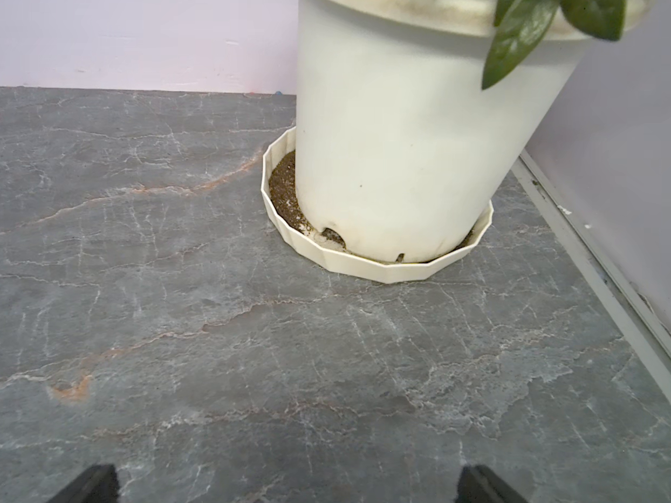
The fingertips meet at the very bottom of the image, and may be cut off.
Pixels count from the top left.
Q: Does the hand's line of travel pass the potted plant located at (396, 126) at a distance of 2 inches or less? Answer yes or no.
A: no
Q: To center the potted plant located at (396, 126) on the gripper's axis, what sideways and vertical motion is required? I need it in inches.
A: You'd move 2 inches to the right and 3 inches up.
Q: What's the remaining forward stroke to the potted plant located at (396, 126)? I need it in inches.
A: 4 inches in the pointing direction.
